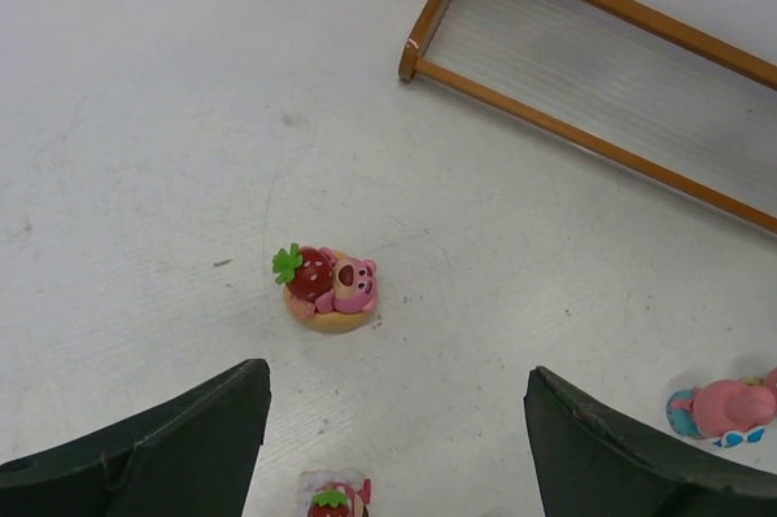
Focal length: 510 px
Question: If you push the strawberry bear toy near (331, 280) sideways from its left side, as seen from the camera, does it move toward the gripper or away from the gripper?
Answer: toward the gripper

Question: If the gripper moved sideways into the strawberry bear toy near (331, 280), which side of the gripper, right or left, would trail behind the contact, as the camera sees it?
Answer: right

